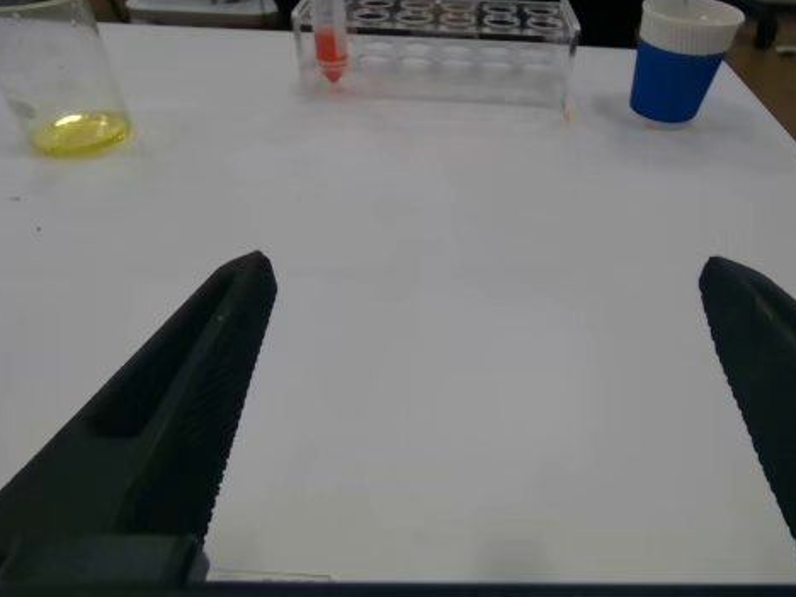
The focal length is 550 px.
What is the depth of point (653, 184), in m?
0.418
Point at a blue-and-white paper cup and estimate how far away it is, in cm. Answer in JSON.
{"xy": [686, 29], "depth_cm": 42.0}
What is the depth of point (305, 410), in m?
0.264
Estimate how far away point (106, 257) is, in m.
0.336
